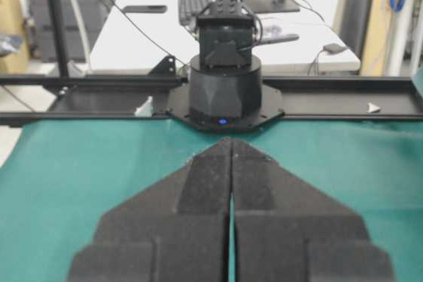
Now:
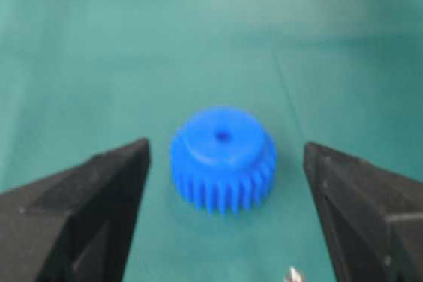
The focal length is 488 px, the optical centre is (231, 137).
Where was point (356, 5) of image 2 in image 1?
[410, 179]
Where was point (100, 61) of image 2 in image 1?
hidden
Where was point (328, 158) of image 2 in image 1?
on the gripper
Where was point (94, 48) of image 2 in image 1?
hidden
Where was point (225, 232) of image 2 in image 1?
out of view
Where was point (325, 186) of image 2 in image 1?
on the gripper
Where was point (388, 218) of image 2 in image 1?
on the gripper
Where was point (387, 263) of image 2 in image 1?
on the gripper
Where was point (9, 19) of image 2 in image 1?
[129, 171]
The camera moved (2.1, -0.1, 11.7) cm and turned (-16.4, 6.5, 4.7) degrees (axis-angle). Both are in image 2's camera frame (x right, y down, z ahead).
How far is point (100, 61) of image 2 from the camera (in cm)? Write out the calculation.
In image 1: hidden, so can't triangulate
Depth by eye ≈ 48.0 cm
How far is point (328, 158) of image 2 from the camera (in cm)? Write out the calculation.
In image 1: it moves with the camera, so can't triangulate
Depth by eye ≈ 13.7 cm
